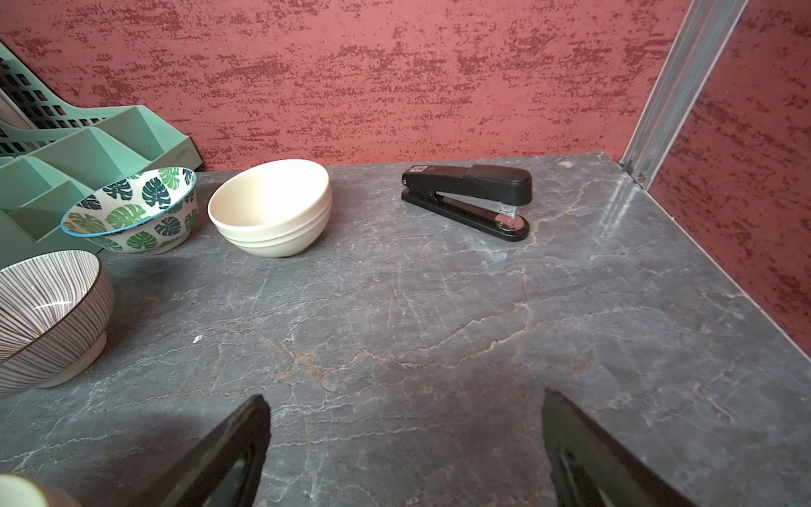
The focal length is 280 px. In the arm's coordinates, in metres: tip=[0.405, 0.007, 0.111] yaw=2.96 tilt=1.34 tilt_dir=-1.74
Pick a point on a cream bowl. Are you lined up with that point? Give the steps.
Cream bowl: at (274, 197)
Where the gripper would land if lowered vertically: (416, 492)
Gap right in the picture ≈ -0.148 m
Gap up in the picture ≈ 0.241 m
Picture right, in the arm's axes = (cos(yaw), sin(yaw)) = (cos(2.96), sin(2.96)) = (-0.984, 0.181)
Picture up, in the arm's axes = (-sin(yaw), cos(yaw)) = (-0.181, -0.984)
Move = gap right × picture right + gap up × picture up = -0.148 × (-0.984, 0.181) + 0.241 × (-0.181, -0.984) = (0.102, -0.264) m
Goal = tip + move = (0.405, 0.007) + (0.102, -0.264) = (0.507, -0.257) m
Length of the move = √(0.102² + (-0.264)²) = 0.283 m
Lined up (within 0.02 m)? 0.283 ≥ 0.02, so no
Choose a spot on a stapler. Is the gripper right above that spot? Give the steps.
Stapler: at (437, 185)
Where the gripper would land if lowered vertically: (416, 492)
Gap right in the picture ≈ 0.035 m
Gap up in the picture ≈ 0.244 m
Picture right, in the arm's axes = (cos(yaw), sin(yaw)) = (cos(2.96), sin(2.96)) = (-0.984, 0.181)
Picture up, in the arm's axes = (-sin(yaw), cos(yaw)) = (-0.181, -0.984)
Move = gap right × picture right + gap up × picture up = 0.035 × (-0.984, 0.181) + 0.244 × (-0.181, -0.984) = (-0.079, -0.234) m
Goal = tip + move = (0.405, 0.007) + (-0.079, -0.234) = (0.326, -0.227) m
Length of the move = √((-0.079)² + (-0.234)²) = 0.247 m
Lined up (within 0.02 m)? 0.247 ≥ 0.02, so no
